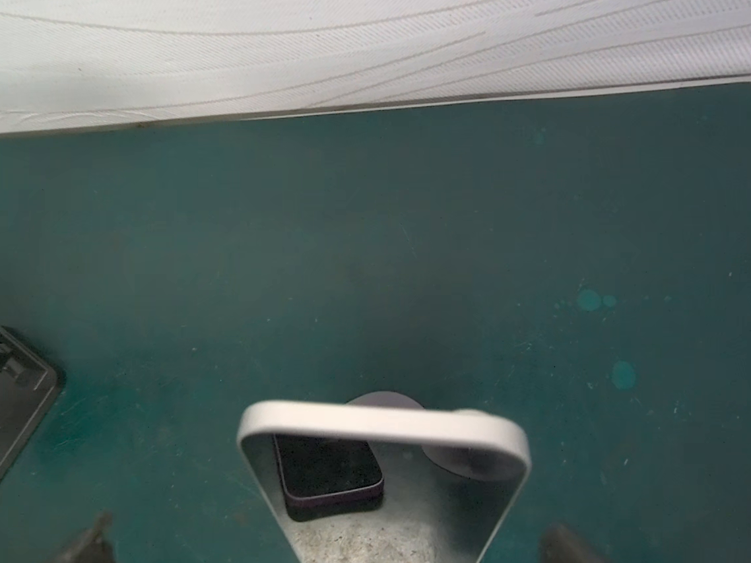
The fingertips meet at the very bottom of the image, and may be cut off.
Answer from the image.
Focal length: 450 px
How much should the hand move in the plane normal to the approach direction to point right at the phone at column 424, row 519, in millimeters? right by 31 / down by 29
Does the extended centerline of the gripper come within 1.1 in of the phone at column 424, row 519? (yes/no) no
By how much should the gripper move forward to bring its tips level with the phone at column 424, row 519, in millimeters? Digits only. 29
